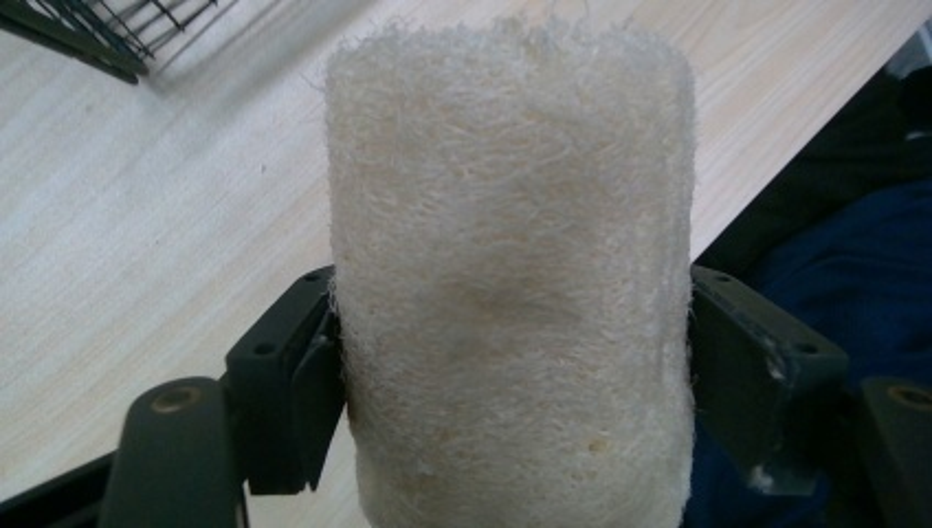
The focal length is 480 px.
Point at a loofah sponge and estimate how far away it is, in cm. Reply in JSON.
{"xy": [511, 287], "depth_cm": 6.7}
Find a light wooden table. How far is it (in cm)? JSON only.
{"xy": [141, 207], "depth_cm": 16.3}
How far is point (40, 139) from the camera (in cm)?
15.1
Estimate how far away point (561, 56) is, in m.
0.060
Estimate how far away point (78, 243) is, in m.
0.160
